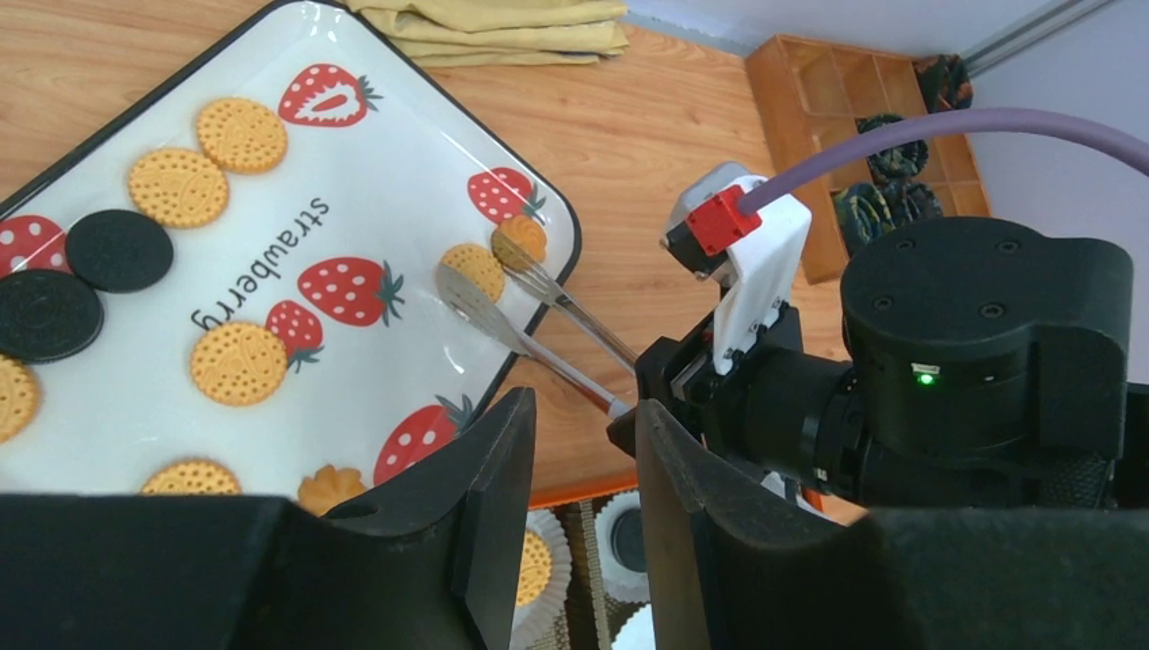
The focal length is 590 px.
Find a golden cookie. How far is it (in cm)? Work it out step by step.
Location: (241, 352)
Edge pixels: (239, 322), (239, 405)
Apparent size = 405 − 322 = 83 px
Actual size ≈ 4.7 cm
Distance from the camera = focal length × actual size / apparent size = 590 × 4.7 / 83 = 33.4 cm
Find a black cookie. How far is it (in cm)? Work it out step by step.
Location: (117, 244)
Edge pixels: (119, 210), (119, 291)
Apparent size = 291 − 210 = 81 px
Actual size ≈ 4.5 cm
Distance from the camera = focal length × actual size / apparent size = 590 × 4.5 / 81 = 32.8 cm
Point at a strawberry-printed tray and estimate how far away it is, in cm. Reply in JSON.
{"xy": [348, 220], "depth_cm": 38.6}
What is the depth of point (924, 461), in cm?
18.9
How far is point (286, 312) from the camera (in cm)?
35.5
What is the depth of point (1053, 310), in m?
0.147
